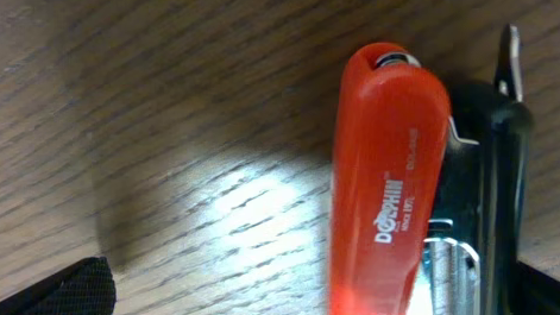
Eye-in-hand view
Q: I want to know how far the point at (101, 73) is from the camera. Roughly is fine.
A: 8 cm
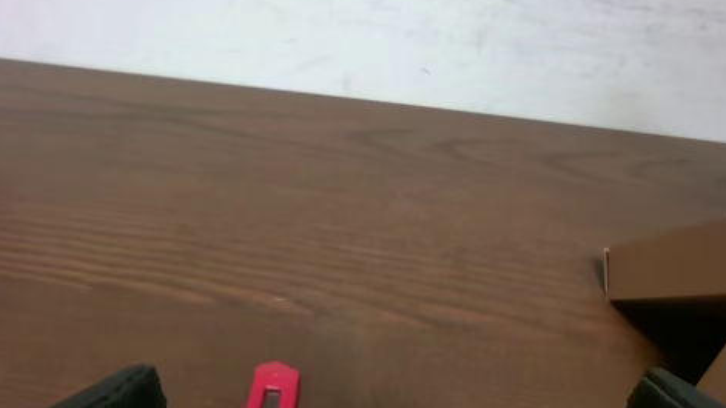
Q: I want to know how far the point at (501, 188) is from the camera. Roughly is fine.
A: 45 cm
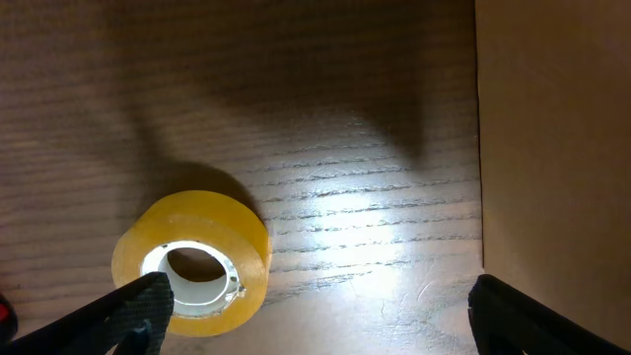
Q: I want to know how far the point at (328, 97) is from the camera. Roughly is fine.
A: 11 cm
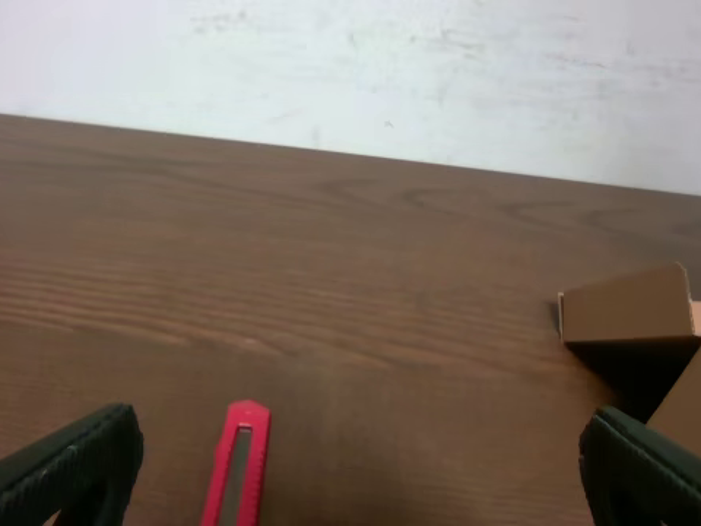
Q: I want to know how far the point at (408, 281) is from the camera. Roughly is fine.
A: 39 cm
